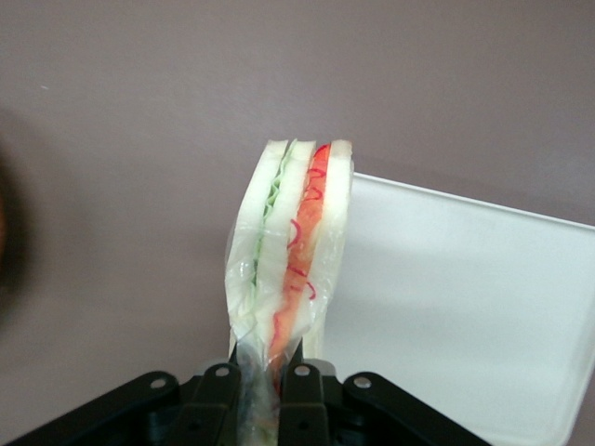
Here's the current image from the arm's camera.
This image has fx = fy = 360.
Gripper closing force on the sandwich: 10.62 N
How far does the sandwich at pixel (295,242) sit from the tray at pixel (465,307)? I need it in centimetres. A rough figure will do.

31 centimeters

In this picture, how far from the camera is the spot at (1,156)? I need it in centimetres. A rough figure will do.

35 centimeters

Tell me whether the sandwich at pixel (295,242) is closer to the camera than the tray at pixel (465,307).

yes

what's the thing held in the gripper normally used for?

Eating, as a snack or meal

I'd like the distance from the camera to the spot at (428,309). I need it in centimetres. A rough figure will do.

39 centimeters

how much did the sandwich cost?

Can't tell from the photo

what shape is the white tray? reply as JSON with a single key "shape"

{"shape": "rectangular"}

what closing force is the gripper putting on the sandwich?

The gripper is closing on the sandwich with 10.62 N.

